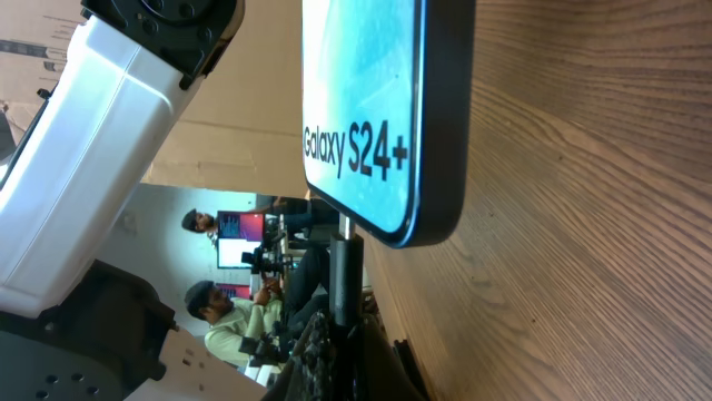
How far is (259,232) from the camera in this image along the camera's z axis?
3474 millimetres

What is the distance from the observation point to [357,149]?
0.212ft

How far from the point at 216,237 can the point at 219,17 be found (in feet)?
11.792

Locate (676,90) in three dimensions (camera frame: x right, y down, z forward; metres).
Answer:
(0.183, -0.061, 0.202)

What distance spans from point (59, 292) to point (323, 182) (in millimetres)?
220

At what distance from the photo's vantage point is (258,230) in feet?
11.385

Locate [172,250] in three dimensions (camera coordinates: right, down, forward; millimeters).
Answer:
(-1862, 528, 3726)

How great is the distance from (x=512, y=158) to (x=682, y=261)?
0.518 ft

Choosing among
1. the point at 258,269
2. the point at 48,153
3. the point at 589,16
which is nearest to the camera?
the point at 48,153

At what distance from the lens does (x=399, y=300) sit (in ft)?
1.823

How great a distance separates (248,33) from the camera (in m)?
0.773

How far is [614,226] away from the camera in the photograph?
232 millimetres

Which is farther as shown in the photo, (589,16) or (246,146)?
(246,146)

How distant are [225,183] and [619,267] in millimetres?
800

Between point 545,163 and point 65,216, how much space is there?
332 mm

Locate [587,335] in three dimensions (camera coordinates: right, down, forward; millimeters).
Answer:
(161, 94, 245)

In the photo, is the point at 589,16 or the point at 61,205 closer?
the point at 61,205

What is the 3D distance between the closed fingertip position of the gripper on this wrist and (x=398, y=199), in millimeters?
57

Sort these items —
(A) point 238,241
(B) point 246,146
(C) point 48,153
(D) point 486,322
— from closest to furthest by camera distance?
1. (C) point 48,153
2. (D) point 486,322
3. (B) point 246,146
4. (A) point 238,241

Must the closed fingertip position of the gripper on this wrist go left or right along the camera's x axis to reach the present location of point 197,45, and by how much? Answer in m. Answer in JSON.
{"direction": "left", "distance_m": 0.079}

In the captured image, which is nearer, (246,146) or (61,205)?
(61,205)

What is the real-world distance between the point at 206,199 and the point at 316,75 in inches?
150.54

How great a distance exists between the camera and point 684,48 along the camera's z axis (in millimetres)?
201

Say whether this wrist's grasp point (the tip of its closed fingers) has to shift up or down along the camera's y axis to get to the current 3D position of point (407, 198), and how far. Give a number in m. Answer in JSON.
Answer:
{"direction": "up", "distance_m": 0.035}

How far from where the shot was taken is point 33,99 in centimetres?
64.6

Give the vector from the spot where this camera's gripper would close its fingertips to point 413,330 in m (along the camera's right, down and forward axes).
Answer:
(0.085, 0.149, 0.411)

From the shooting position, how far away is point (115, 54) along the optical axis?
7.00 inches
